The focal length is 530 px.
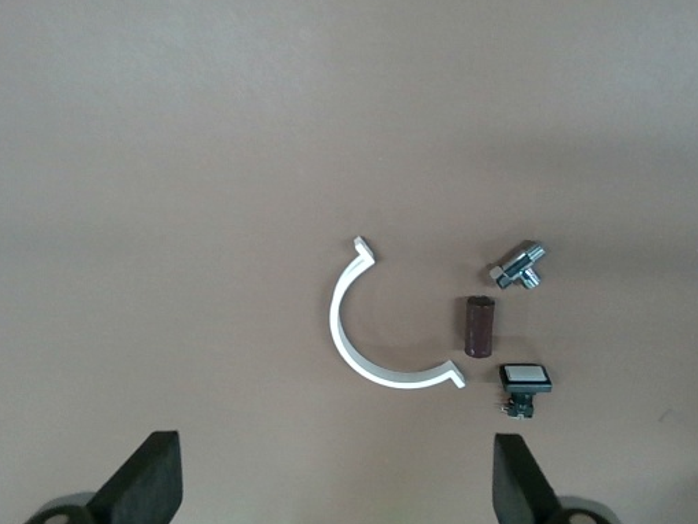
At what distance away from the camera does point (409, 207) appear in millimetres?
544

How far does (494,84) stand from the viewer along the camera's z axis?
502 mm

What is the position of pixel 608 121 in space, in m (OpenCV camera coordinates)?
(0.252, -0.137, 0.505)

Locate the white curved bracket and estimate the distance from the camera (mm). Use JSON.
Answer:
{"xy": [357, 361], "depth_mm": 586}

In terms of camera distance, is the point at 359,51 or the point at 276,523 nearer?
the point at 359,51

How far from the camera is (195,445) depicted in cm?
65.1

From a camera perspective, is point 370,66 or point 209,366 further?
point 209,366

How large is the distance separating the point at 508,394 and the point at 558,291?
13.4 centimetres

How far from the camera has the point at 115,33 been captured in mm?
512

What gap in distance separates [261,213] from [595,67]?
35.7 cm

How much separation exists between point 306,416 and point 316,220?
23.7 cm

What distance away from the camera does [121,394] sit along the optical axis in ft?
2.085

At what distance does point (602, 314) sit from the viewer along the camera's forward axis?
566 mm

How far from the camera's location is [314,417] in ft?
2.061

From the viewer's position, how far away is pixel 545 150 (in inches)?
20.37

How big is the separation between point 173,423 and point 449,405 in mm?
329

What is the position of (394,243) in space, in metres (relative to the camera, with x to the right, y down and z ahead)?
(0.048, -0.019, 0.557)

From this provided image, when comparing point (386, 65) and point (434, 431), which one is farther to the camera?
point (434, 431)
